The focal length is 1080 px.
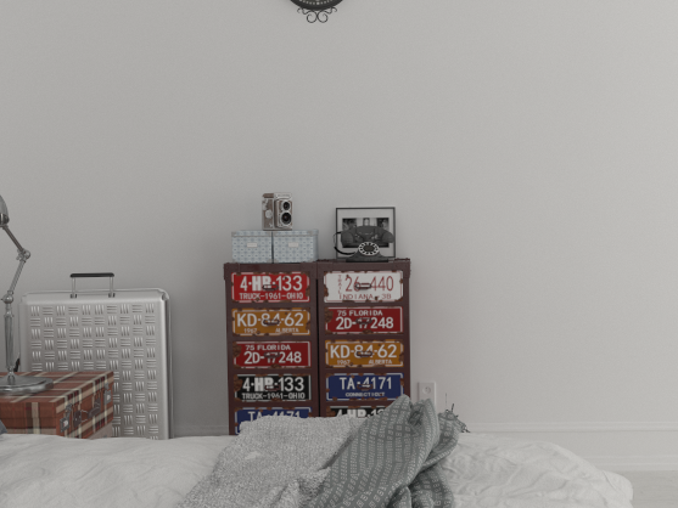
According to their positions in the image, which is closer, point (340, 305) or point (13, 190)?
point (340, 305)

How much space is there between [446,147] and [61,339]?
5.84 ft

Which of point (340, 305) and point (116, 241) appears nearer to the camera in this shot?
point (340, 305)

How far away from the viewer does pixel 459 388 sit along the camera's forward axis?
4.65 metres

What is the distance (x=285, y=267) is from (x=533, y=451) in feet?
6.09

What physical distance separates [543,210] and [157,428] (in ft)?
6.11

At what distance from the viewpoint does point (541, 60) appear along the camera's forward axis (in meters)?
4.56

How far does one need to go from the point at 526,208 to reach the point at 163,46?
1.69 m

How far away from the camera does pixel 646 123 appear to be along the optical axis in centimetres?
454

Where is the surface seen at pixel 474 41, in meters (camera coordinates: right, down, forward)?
(0.57, -0.90, 4.58)

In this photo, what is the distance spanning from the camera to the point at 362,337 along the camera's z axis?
4381mm

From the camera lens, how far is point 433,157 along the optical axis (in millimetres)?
4609

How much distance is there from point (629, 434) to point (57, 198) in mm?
2673

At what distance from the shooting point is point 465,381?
464cm

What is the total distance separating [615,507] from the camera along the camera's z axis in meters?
2.36

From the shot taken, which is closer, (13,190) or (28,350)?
(28,350)

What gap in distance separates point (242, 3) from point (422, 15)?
0.77m

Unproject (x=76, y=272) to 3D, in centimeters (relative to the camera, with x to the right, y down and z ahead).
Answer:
(-114, 8, 474)

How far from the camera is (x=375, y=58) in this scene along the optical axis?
4611mm

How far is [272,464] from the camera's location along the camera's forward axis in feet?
7.85

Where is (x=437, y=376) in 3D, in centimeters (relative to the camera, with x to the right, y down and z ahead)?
(43, 53, 465)
